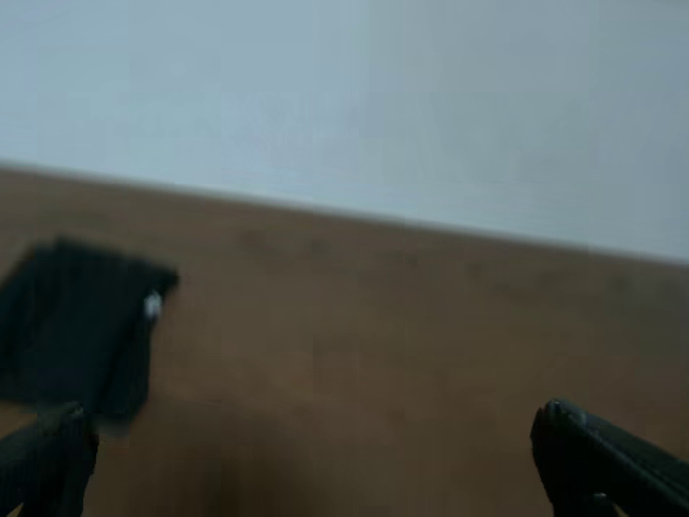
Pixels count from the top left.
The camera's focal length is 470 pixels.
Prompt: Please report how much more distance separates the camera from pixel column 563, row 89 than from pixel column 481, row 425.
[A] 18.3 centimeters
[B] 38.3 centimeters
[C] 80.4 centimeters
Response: A

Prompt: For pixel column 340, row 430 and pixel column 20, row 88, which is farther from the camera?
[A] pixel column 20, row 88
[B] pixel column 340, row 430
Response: A

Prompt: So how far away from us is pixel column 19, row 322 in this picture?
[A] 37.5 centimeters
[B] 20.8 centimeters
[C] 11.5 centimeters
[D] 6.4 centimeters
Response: A

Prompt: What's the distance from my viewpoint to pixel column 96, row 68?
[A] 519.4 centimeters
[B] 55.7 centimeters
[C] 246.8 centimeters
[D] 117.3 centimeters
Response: B

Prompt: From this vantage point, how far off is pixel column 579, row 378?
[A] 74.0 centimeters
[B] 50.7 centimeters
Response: B

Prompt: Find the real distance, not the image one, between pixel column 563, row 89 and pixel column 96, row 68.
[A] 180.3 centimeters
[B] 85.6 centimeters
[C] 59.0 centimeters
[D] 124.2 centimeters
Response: C

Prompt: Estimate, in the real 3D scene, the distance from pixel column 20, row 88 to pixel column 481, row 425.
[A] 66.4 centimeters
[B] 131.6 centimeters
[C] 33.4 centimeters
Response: A

